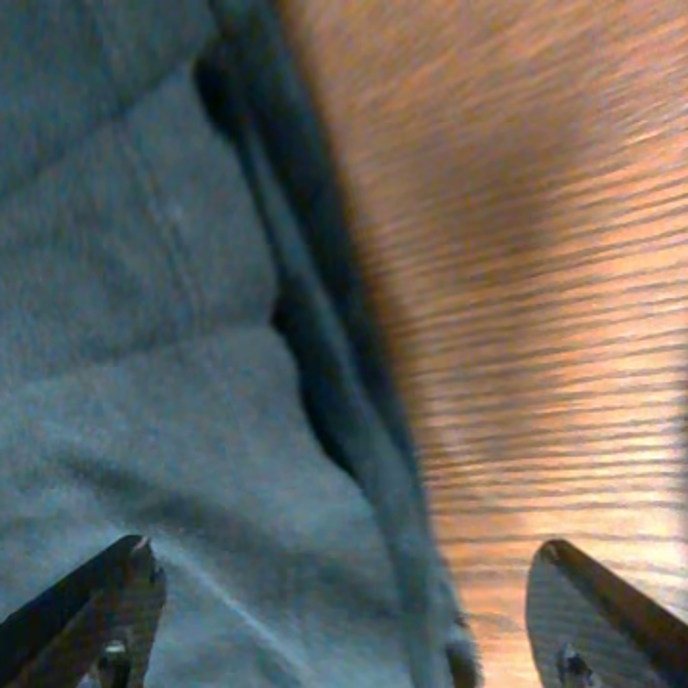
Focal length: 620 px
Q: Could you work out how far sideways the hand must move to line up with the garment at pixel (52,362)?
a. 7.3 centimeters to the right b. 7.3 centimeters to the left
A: b. 7.3 centimeters to the left
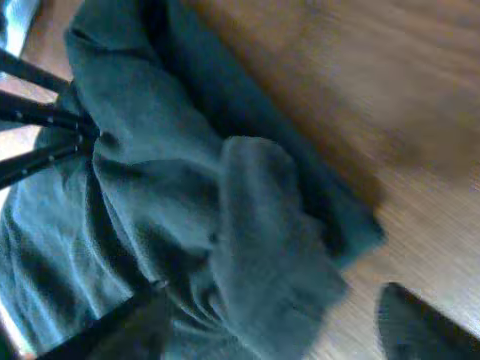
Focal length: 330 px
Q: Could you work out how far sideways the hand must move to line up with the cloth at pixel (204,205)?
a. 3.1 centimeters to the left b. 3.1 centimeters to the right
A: a. 3.1 centimeters to the left
